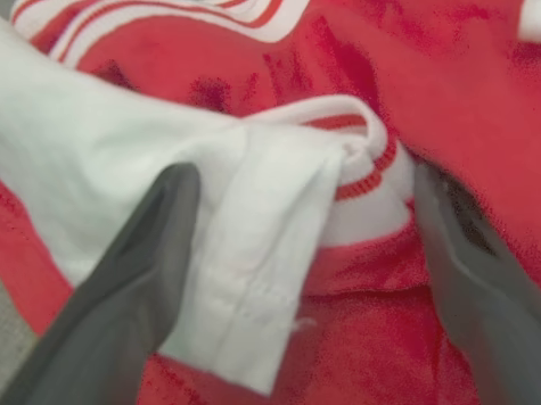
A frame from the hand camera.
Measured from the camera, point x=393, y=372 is 12 cm away.
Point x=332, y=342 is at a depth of 13 cm.
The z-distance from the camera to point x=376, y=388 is 12 cm.
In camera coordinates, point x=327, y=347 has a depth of 13 cm.
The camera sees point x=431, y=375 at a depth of 12 cm.
